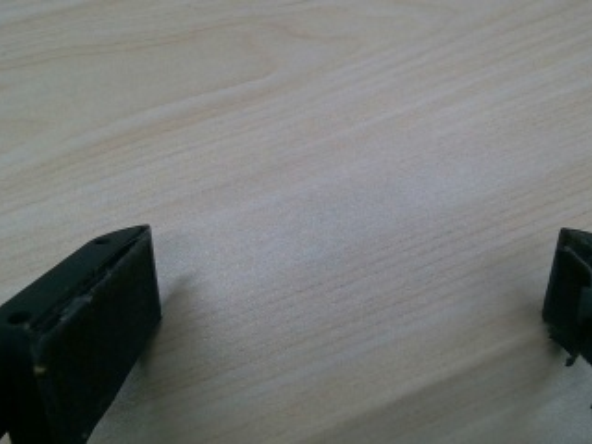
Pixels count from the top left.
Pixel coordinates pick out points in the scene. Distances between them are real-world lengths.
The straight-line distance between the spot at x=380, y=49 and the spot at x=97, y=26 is 10 cm.
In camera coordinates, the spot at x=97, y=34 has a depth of 15 cm.
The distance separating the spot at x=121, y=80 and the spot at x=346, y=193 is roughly 9 cm.
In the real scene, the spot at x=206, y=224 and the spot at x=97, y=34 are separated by 9 cm, point to point.
